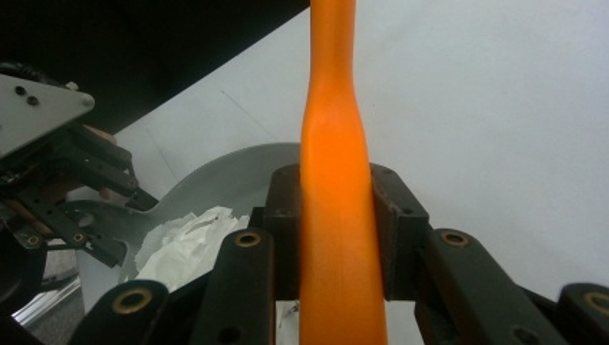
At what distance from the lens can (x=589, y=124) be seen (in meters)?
0.209

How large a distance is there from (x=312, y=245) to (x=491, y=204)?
16.3 centimetres

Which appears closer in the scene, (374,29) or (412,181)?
(412,181)

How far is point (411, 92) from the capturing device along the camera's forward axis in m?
0.276

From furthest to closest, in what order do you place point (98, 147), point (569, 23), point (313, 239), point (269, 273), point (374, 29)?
point (374, 29), point (569, 23), point (98, 147), point (313, 239), point (269, 273)

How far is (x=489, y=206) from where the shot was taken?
0.642 ft

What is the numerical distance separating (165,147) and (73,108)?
139mm

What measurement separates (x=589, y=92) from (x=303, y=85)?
9.23 inches

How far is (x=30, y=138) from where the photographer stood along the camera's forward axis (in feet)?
0.609

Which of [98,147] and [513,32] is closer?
[98,147]

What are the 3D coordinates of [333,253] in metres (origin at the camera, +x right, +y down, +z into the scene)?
(0.008, 0.021, 0.080)

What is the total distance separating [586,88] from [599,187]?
89mm

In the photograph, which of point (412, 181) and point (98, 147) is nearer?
point (412, 181)

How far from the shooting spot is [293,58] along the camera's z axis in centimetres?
36.7

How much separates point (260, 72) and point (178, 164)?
14.4 centimetres

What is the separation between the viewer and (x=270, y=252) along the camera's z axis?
67 millimetres

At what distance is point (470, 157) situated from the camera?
8.67 inches

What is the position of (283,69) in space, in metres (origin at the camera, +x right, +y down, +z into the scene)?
(-0.023, -0.117, 0.358)

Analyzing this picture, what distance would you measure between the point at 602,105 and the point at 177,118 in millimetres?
383

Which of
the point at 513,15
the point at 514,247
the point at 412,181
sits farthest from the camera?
the point at 513,15

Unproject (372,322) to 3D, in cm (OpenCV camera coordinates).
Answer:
(1.6, 3.6, 7.4)

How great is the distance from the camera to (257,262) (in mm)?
63

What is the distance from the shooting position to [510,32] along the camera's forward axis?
0.935ft
